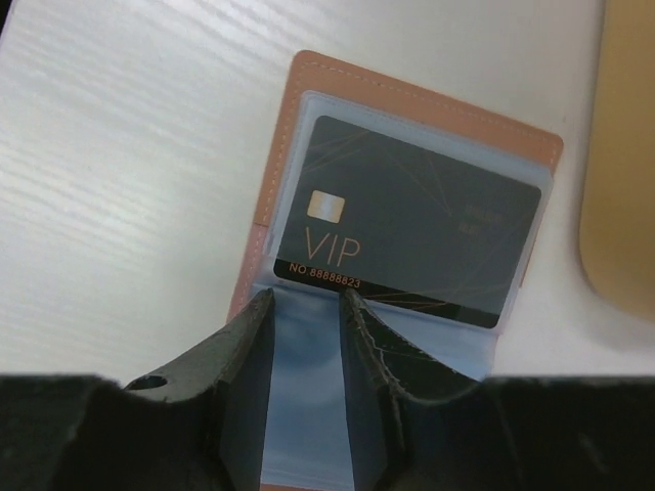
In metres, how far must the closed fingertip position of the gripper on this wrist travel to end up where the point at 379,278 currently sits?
0.03

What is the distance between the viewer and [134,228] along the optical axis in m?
0.14

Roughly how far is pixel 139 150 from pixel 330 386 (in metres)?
0.10

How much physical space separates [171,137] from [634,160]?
151mm

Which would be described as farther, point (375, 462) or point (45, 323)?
point (45, 323)

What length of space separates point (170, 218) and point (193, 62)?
50 mm

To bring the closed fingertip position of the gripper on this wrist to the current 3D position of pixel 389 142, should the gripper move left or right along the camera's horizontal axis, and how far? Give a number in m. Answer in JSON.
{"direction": "right", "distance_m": 0.028}

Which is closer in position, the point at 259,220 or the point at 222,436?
the point at 222,436

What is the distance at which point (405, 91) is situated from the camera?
0.15 m

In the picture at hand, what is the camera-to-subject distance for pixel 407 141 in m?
0.15

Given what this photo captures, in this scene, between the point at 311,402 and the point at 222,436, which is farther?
the point at 311,402

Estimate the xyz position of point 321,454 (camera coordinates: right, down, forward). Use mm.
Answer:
(-2, 77, 162)

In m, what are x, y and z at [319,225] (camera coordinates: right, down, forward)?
(-0.003, -0.007, 0.147)

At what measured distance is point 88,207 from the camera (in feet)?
0.45

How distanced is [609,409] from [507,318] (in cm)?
14.7

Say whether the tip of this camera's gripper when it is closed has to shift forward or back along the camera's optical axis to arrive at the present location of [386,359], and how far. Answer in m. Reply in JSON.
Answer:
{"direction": "back", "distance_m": 0.063}

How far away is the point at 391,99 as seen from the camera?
150mm

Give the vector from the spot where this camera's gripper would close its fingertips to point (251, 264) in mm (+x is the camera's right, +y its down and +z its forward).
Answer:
(-18, -11, 0)

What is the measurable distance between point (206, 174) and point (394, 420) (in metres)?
0.11

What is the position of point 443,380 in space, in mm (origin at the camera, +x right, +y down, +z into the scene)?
(19, 23, 75)

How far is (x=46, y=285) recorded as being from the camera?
137mm

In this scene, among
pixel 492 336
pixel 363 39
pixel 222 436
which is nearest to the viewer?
pixel 222 436

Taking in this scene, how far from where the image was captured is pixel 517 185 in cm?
15.9

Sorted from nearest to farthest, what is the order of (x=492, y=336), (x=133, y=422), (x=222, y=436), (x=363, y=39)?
1. (x=133, y=422)
2. (x=222, y=436)
3. (x=363, y=39)
4. (x=492, y=336)

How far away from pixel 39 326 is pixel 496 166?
0.16 m

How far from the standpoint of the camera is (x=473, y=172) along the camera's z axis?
155 millimetres

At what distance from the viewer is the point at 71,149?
13.3 cm
